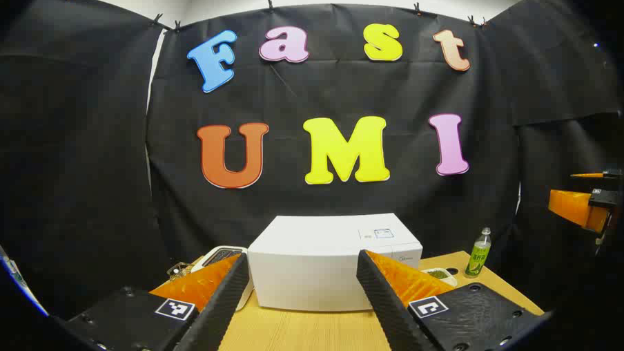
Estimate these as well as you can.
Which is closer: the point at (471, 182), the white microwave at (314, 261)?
That's the white microwave at (314, 261).

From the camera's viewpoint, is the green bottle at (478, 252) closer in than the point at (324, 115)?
Yes

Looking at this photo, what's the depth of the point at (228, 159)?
Around 0.826 metres.

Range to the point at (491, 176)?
The point at (491, 176) sits about 0.727 metres away.

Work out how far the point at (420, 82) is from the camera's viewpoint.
It's 0.788 metres away.

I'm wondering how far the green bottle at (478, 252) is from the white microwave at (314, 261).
Around 0.497 metres, point to point.

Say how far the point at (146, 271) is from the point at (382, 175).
Approximately 1.142 metres.

